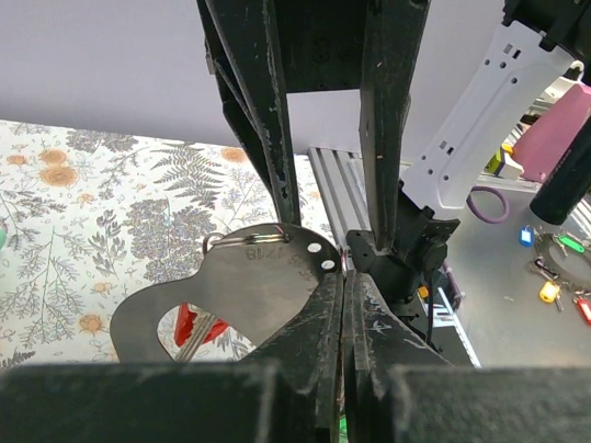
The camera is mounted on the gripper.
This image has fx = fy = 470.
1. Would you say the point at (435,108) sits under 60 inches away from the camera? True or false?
True
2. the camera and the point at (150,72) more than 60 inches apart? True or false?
False
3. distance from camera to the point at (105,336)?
About 18.4 inches
